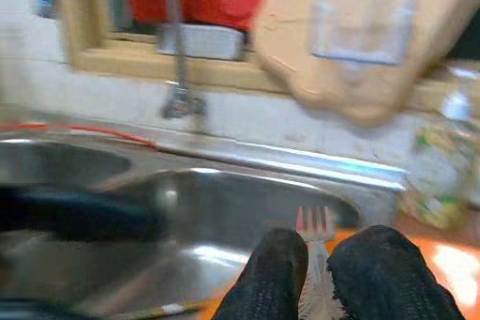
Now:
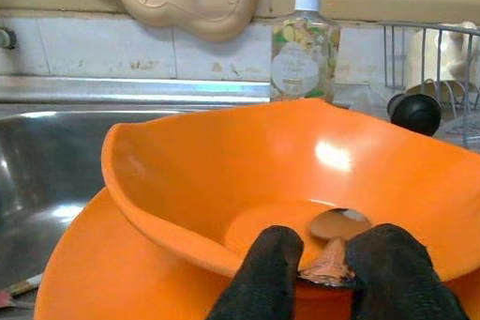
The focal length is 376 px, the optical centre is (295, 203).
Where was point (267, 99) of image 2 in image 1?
[399, 186]
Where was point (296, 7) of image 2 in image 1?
[446, 114]
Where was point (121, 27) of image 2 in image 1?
[284, 106]
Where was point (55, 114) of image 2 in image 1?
[218, 172]
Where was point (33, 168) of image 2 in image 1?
[192, 212]
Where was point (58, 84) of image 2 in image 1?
[226, 145]
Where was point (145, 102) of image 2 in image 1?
[289, 172]
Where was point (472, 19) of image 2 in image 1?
out of view
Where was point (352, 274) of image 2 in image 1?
on the gripper
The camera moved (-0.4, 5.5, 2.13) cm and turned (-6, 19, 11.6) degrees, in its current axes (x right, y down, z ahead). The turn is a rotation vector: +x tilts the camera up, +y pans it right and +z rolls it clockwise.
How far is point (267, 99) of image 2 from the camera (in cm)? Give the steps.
Match in image 1: (399, 186)
Lens distortion: small
Corrected for the turn = (399, 186) rotated by (6, -19, -11.6) degrees = (264, 140)
Shift in y = 140 - 99 = 41 px
Pixels from centre = 140 - 203 = -63 px
Depth = (focal length · move down - pixels from centre · move ahead) / shift = (376 · 5.5 - (-63) · 2.13) / 41 = (2068 - (-134.19)) / 41 = 2202.19 / 41 = 53.7 cm
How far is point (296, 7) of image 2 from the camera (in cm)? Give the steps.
Match in image 1: (446, 114)
Lens distortion: small
Corrected for the turn = (446, 114) rotated by (6, -19, -11.6) degrees = (294, 63)
Shift in y = 63 - 7 = 56 px
Pixels from centre = 63 - 203 = -140 px
Depth = (focal length · move down - pixels from centre · move ahead) / shift = (376 · 5.5 - (-140) · 2.13) / 56 = (2068 - (-298.2)) / 56 = 2366.2 / 56 = 42.3 cm
